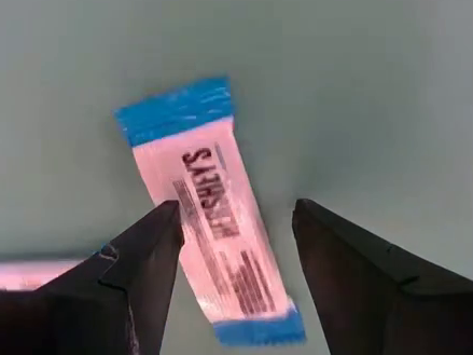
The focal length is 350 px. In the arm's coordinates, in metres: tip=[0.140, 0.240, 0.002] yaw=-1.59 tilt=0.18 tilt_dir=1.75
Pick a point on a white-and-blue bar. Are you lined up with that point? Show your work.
White-and-blue bar: at (208, 226)
Going straight down, the gripper lands at: (249, 204)
Gap right in the image ≈ -0.014 m
Gap up in the image ≈ -0.009 m
Image right, in the arm's axes = (cos(yaw), sin(yaw)) = (cos(-1.59), sin(-1.59)) = (-0.019, -1.000)
Image up, in the arm's axes = (-sin(yaw), cos(yaw)) = (1.000, -0.019)
Move = gap right * image right + gap up * image up = -0.014 * (-0.019, -1.000) + (-0.009) * (1.000, -0.019) = (-0.009, 0.014) m
New position = tip + move = (0.140, 0.240) + (-0.009, 0.014) = (0.131, 0.254) m
Distance to move = sqrt((-0.009)^2 + 0.014^2) = 0.017 m
Lined up (within 0.02 m)? 0.017 < 0.02, so yes
